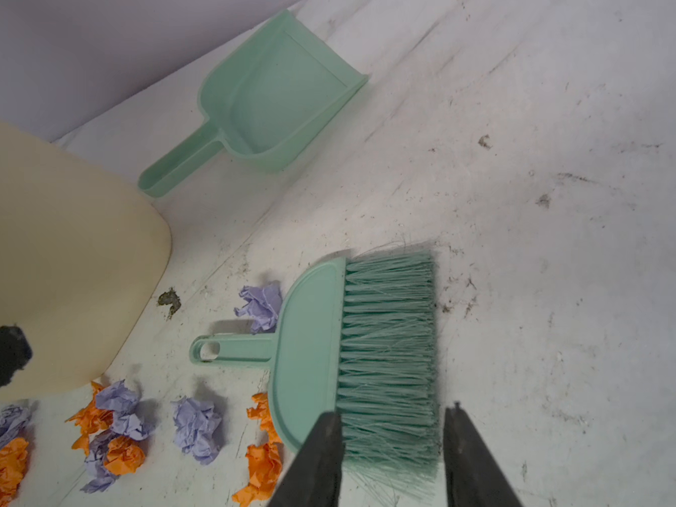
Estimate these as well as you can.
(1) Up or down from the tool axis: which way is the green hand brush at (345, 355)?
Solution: Down.
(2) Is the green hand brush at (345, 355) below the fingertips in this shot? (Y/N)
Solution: N.
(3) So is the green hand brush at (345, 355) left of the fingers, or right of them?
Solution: Left.
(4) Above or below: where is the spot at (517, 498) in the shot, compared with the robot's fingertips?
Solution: Below.
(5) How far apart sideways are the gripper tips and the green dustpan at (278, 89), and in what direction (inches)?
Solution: 4.0 inches left.
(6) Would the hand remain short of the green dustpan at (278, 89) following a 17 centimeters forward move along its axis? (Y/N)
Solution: Y.
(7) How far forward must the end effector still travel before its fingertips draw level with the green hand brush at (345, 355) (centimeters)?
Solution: 10.7 centimeters.
